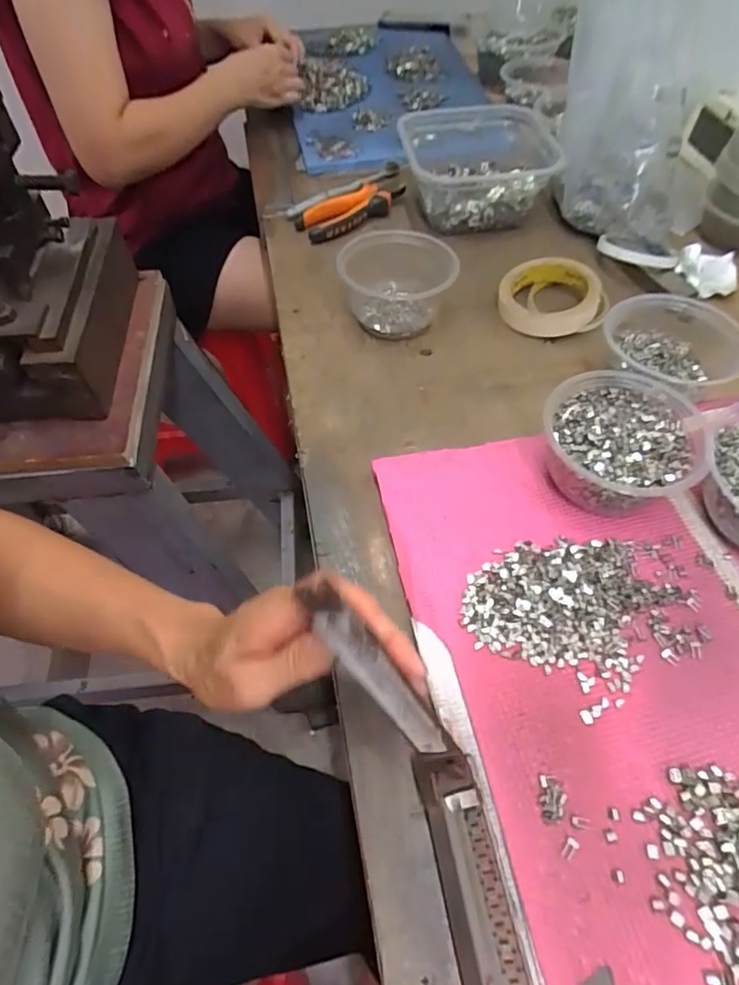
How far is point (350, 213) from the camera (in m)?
0.676
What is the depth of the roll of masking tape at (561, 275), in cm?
58.4
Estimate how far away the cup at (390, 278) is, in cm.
56.5
